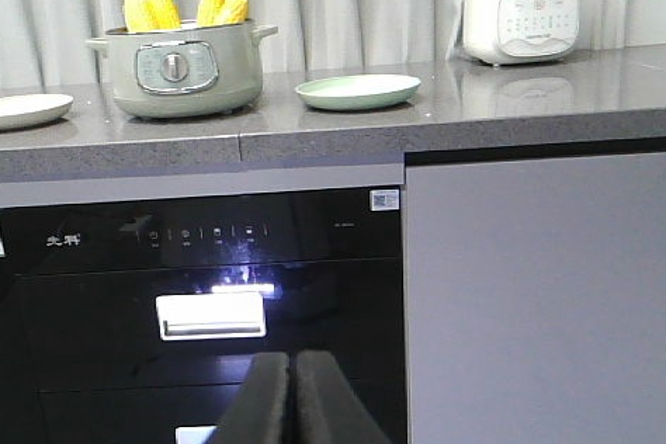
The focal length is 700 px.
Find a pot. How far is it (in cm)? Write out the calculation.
Pixel: (191, 69)
Edge pixels: (181, 29), (190, 116)
Size in the image = √((190 − 181)² + (116 − 29)²) = 87 px
Actual size ≈ 12.5 cm
Distance = focal length × actual size ÷ size in the image = 700 × 12.5 ÷ 87 = 100.6 cm
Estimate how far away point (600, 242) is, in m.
0.99
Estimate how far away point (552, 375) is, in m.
1.07
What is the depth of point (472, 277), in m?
1.02
